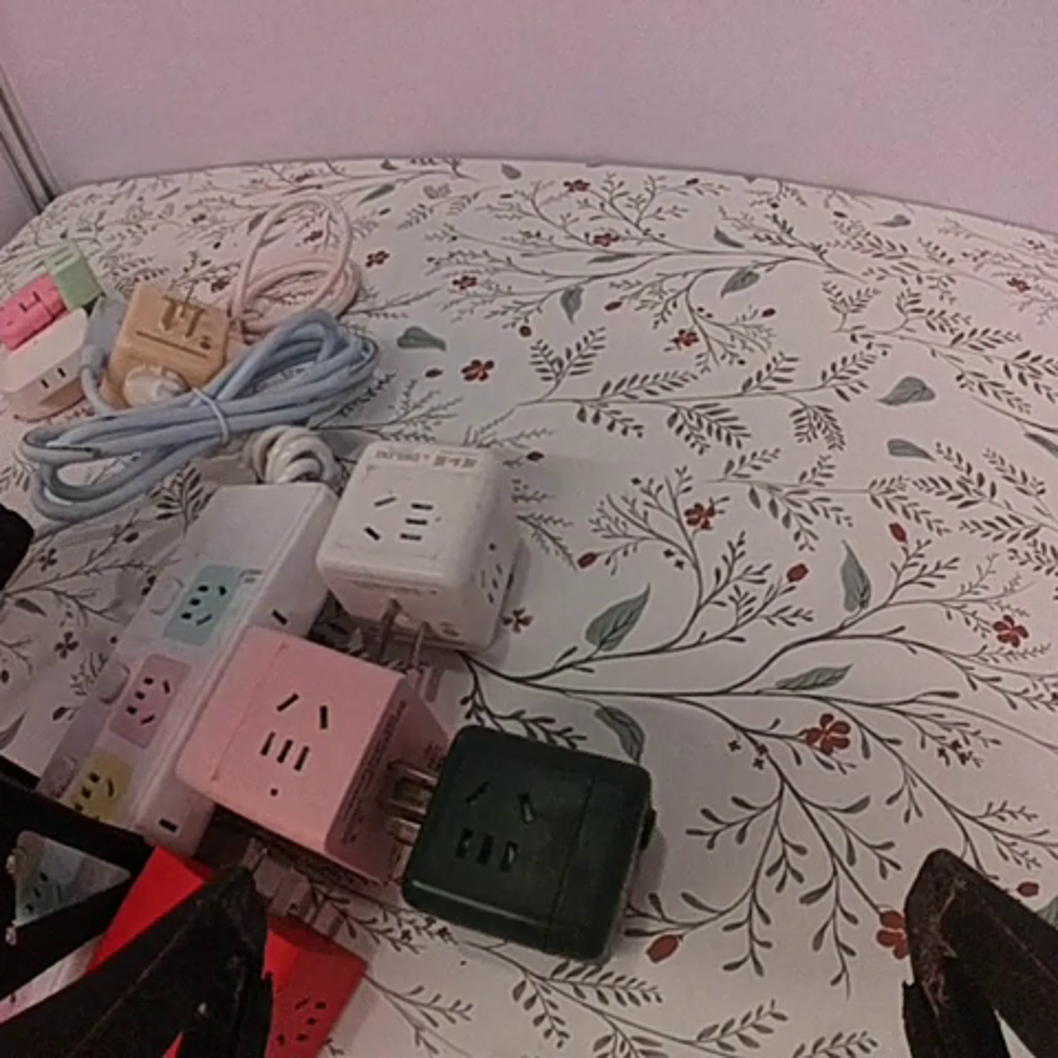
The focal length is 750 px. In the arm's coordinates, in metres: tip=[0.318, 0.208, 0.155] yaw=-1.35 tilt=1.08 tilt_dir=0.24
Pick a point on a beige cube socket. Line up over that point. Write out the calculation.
Beige cube socket: pixel (173, 336)
Spot straight below the gripper: (598, 959)
Offset right in the image ~ -0.202 m
Offset up in the image ~ 0.263 m
Image right, in the arm's axes = (cos(yaw), sin(yaw)) = (cos(-1.35), sin(-1.35)) = (0.219, -0.976)
Image up, in the arm's axes = (-sin(yaw), cos(yaw)) = (0.976, 0.219)
Move = offset right * image right + offset up * image up = -0.202 * (0.219, -0.976) + 0.263 * (0.976, 0.219) = (0.212, 0.255) m
Goal = tip + move = (0.318, 0.208) + (0.212, 0.255) = (0.530, 0.463) m
Distance to move = sqrt(0.212**2 + 0.255**2) = 0.332 m
Lined up before moving (within 0.02 m)? 0.332 >= 0.02, so no
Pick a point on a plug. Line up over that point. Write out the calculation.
Plug: pixel (536, 832)
Spot straight below the gripper: (598, 959)
Offset right in the image ~ -0.015 m
Offset up in the image ~ 0.033 m
Image right, in the arm's axes = (cos(yaw), sin(yaw)) = (cos(-1.35), sin(-1.35)) = (0.219, -0.976)
Image up, in the arm's axes = (-sin(yaw), cos(yaw)) = (0.976, 0.219)
Move = offset right * image right + offset up * image up = -0.015 * (0.219, -0.976) + 0.033 * (0.976, 0.219) = (0.029, 0.022) m
Goal = tip + move = (0.318, 0.208) + (0.029, 0.022) = (0.347, 0.230) m
Distance to move = sqrt(0.029**2 + 0.022**2) = 0.036 m
Lined up before moving (within 0.02 m)? 0.036 >= 0.02, so no
